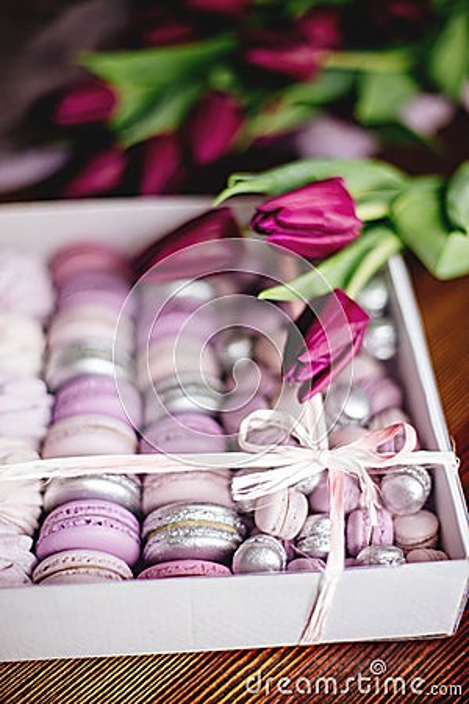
1. Pick the nearer of the green leaf near x=315, y=172 and the glittery silver candy near x=191, y=532.
the glittery silver candy
2. Distance from the surface at x=168, y=268 to the stack of macarons near x=89, y=418?
approx. 9.9 cm
3. Check which of the surface at x=375, y=21 and the surface at x=302, y=578 is farther from the camera.
the surface at x=375, y=21
4. What is the distance between the camera and the pastel macaron near x=91, y=531?
approx. 69.6 cm
